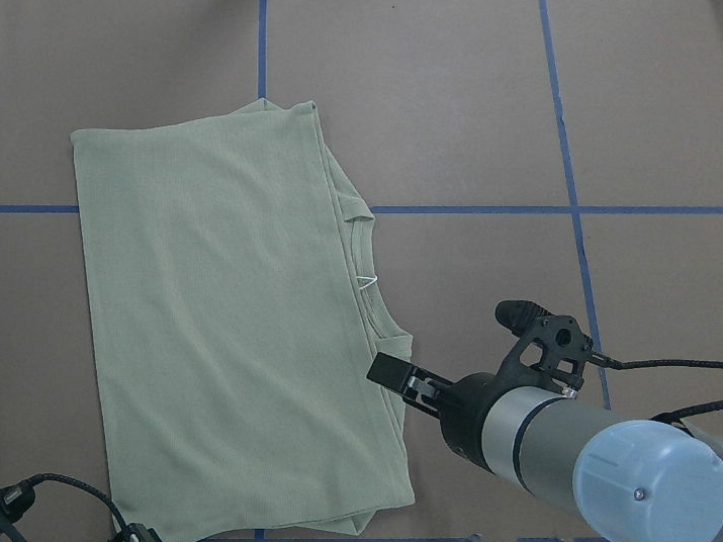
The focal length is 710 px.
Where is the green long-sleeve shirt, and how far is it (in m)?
(240, 326), 0.832 m
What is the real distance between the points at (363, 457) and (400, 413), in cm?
7.2
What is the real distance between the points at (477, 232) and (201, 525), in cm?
48.6
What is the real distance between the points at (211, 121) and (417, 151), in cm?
27.2
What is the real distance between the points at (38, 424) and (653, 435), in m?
0.627
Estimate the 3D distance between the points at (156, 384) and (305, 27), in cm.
54.9
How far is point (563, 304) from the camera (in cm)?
85.8
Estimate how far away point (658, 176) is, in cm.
92.8
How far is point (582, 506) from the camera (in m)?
0.435
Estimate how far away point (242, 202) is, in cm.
88.9
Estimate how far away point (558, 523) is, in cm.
76.7
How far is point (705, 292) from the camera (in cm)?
86.3
